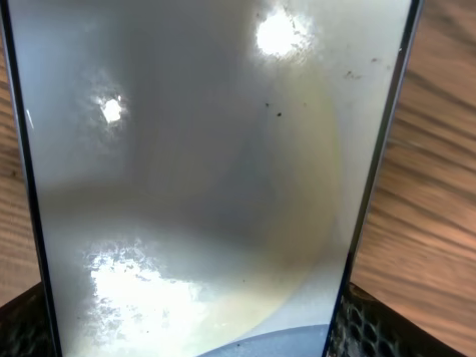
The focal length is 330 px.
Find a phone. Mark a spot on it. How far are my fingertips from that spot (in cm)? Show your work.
Where the fingertips would meet: pixel (200, 296), depth ≈ 9.5 cm
Phone: pixel (203, 108), depth ≈ 6.2 cm
Ahead = object depth − fingertip depth = 6.2 − 9.5 = -3.3 cm
Right of the fingertips ≈ 0.1 cm
Down from the fingertips ≈ -4.8 cm
Straight-line distance = √(ahead² + right² + down²) = √((-3.3)² + 0.1² + (-4.8)²) = 5.8 cm
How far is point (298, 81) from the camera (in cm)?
6.2
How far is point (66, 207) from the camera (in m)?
0.068
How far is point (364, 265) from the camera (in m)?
0.108
